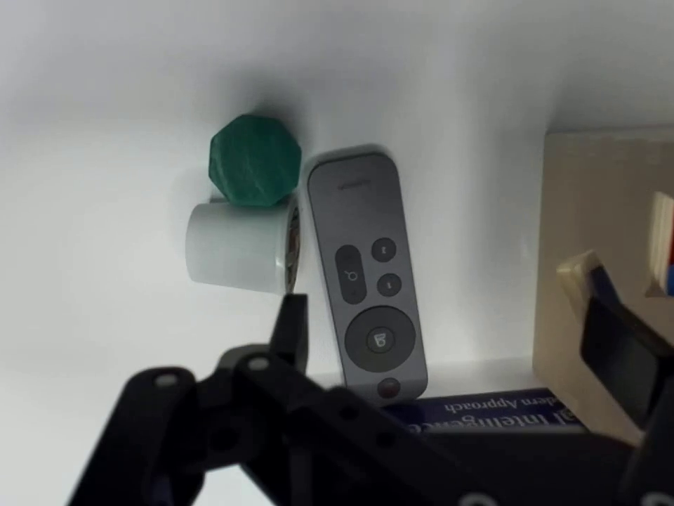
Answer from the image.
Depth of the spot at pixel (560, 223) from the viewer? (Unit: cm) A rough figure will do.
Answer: 26 cm
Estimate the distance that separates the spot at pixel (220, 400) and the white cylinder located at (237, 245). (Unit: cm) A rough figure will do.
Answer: 12 cm
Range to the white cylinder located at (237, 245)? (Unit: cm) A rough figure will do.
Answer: 23 cm
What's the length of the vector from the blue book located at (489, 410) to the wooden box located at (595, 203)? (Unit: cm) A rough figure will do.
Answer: 13 cm
